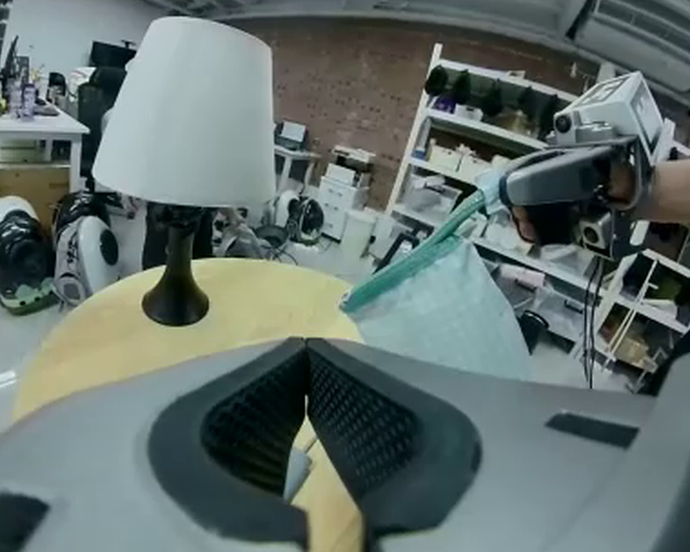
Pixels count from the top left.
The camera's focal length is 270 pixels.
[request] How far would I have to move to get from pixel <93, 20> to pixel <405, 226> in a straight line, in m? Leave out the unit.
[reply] 5.32
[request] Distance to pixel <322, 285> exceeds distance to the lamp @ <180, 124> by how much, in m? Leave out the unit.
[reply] 0.40
